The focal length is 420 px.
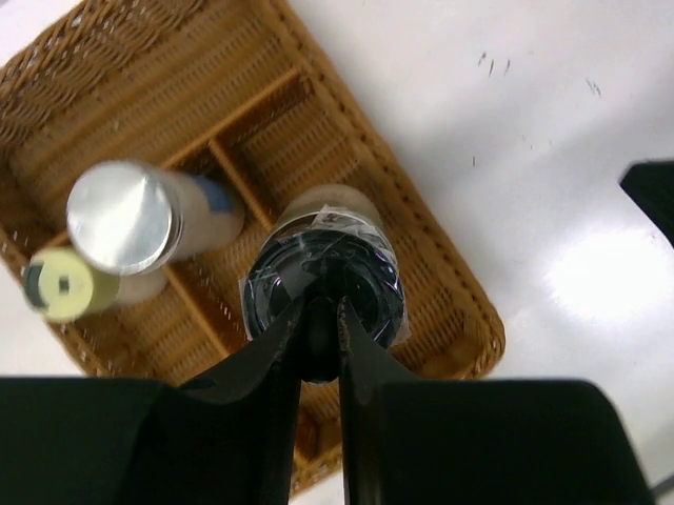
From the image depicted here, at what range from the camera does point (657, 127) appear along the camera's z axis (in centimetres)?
34.9

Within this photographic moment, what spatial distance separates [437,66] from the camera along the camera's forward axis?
1.154 ft

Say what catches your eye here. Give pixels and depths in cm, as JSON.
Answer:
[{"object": "blue bottle label", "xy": [216, 196], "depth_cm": 29.9}, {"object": "black-capped shaker bottle", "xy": [371, 276], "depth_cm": 15.4}, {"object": "brown wicker basket", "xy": [448, 279], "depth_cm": 31.8}]

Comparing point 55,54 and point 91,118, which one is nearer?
point 55,54

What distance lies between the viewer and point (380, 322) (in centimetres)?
15.7

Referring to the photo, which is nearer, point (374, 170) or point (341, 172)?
point (374, 170)

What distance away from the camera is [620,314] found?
0.36 meters

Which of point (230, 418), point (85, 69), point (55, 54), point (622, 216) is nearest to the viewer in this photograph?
point (230, 418)

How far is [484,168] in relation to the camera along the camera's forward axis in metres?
0.36

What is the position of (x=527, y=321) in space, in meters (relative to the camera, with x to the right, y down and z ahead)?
(0.170, 0.058, 0.368)

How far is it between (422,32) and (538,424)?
382mm

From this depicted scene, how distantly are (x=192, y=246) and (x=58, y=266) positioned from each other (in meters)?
0.09

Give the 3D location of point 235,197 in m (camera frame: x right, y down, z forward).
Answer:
(-0.085, -0.050, 0.347)

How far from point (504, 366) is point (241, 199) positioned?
279mm

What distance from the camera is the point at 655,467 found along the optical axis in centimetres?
37.7

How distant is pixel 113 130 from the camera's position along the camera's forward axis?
358 mm

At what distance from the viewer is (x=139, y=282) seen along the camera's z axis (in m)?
0.32

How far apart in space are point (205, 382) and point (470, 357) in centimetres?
28.2
